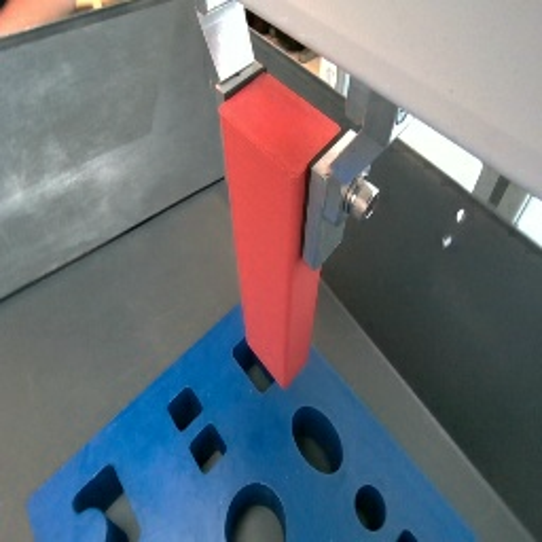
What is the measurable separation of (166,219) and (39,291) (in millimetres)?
167

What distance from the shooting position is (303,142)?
114 millimetres

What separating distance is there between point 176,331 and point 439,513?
0.894 feet

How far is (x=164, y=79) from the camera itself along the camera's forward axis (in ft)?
1.54

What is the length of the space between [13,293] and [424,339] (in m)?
0.46

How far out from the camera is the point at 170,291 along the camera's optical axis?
1.300 ft

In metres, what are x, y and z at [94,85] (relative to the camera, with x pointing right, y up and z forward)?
(-0.225, 0.184, 0.432)

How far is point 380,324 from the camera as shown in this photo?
1.145 feet

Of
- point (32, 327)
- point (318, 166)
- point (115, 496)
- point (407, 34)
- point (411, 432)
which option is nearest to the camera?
point (407, 34)

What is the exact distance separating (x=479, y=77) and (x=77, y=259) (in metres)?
0.46

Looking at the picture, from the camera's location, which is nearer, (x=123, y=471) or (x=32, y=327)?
(x=123, y=471)

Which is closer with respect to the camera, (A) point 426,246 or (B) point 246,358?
(A) point 426,246

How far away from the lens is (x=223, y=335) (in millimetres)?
307

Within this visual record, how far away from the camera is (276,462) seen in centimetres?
25.0

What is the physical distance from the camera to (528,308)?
24.0 centimetres

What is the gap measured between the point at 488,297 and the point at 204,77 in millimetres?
422

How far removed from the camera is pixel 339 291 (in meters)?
0.38

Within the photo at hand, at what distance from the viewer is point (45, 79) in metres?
0.41

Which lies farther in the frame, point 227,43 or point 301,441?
point 301,441

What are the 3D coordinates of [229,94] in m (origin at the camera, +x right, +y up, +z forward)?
(-0.013, 0.050, 0.123)

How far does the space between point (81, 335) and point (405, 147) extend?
1.197ft

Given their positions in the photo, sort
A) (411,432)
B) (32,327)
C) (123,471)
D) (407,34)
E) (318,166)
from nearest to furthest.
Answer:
1. (407,34)
2. (318,166)
3. (123,471)
4. (411,432)
5. (32,327)

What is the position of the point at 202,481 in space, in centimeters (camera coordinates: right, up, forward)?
(-4.7, -11.8, 24.4)
